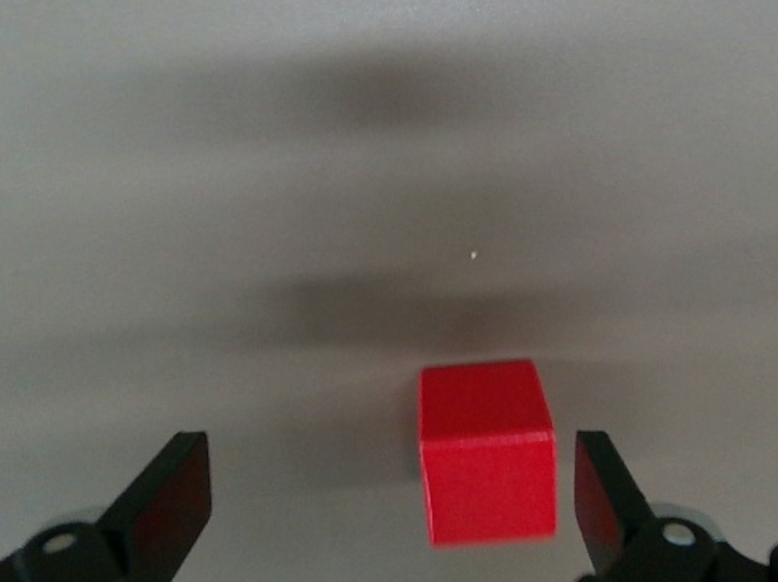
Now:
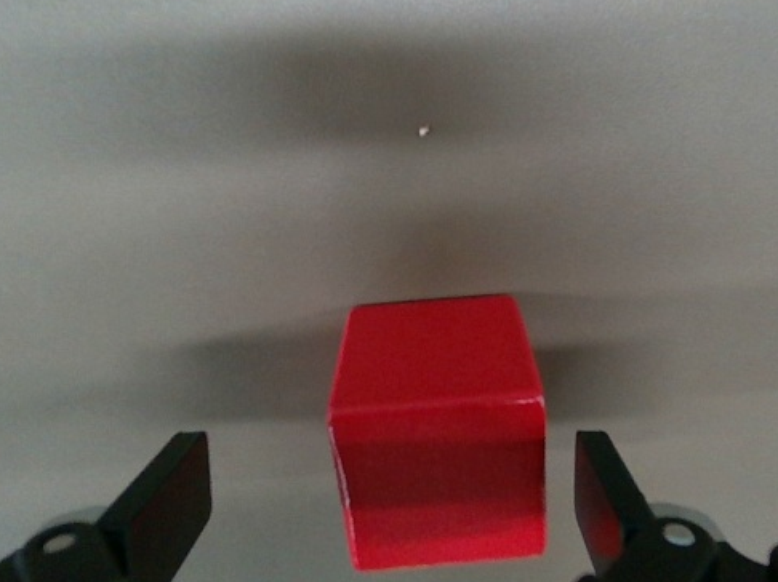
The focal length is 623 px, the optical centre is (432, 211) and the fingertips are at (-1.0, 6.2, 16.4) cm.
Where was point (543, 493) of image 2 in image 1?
[554, 496]
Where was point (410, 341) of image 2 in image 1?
[464, 394]
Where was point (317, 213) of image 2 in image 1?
[390, 295]
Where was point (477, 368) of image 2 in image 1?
[510, 414]
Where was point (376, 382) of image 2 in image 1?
[443, 423]
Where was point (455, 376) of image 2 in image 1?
[496, 420]
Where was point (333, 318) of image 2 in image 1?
[407, 376]
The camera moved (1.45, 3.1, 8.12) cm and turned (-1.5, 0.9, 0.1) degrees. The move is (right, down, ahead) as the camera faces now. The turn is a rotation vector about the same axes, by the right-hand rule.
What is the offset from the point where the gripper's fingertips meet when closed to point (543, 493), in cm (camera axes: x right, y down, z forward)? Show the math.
In image 1: (554, 496)
Lens distortion: small, but there's too little parallax to triangulate reliably
Depth ≈ 14.4 cm
Right of the camera = (x - centre x) × depth / focal length = (543 - 432) × 14.4 / 623 = 2.6 cm
Down from the camera = (y - centre y) × depth / focal length = (493 - 211) × 14.4 / 623 = 6.5 cm
From the fingertips = (right, down, depth) - fingertips = (2.6, 6.5, 14.4) - (-1.0, 6.2, 16.4) = (3.6, 0.3, -2.0) cm
If I closed now, would that point be between the fingertips? maybe
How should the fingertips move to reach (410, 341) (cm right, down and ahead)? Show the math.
In image 1: (464, 394)
Lens distortion: small
Corrected for the turn = (464, 394) rotated by (1.5, -0.9, -0.1) degrees = (454, 376)
Parallax in x = 454 - 410 = 44 px
Pixels from centre = 454 - 432 = 22 px
Depth = (focal length × move right - pixels from centre × move ahead) / parallax = (623 × 1.45 - 22 × 8.12) / 44 = (903.35 - 178.64) / 44 = 724.71 / 44 = 16.5 cm
Right of the camera = (x - centre x) × depth / focal length = (410 - 432) × 16.5 / 623 = -0.6 cm
Down from the camera = (y - centre y) × depth / focal length = (341 - 211) × 16.5 / 623 = 3.4 cm
From the fingertips = (right, down, depth) - fingertips = (-0.6, 3.4, 16.5) - (-1.0, 6.2, 16.4) = (0.4, -2.8, 0.1) cm
If I closed now, would that point be between the fingertips? no
